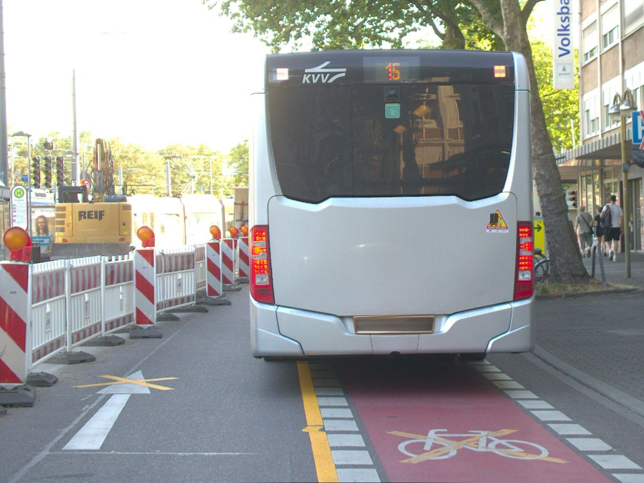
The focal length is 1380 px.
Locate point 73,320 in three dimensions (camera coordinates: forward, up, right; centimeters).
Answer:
(1504, -85, -270)

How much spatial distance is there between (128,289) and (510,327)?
7802 mm

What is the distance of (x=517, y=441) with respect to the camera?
32.4ft

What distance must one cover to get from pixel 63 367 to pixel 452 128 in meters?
5.48

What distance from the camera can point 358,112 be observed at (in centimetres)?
1158

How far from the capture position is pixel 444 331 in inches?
457

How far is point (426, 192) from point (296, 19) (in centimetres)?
2923

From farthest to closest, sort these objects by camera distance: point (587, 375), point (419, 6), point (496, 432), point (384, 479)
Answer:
point (419, 6)
point (587, 375)
point (496, 432)
point (384, 479)

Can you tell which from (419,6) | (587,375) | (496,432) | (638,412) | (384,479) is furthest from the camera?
(419,6)

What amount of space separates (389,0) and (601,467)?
2623 cm

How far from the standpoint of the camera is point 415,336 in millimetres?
11424

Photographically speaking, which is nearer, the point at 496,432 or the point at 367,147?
the point at 496,432

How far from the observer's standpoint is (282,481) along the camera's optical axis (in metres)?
8.24

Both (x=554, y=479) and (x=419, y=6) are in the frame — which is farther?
(x=419, y=6)

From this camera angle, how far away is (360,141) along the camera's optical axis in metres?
11.5

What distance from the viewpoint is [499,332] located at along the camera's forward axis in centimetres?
1165

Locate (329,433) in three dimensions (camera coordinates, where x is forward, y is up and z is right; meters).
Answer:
(10.15, -1.40, 0.06)

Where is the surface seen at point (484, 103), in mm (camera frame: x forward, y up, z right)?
(11569, 1155, 1363)

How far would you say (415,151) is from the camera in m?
11.6

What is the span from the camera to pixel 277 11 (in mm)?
38567

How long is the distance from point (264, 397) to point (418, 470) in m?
3.53

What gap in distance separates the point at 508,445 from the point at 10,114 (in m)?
33.0

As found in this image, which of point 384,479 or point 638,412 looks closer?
point 384,479
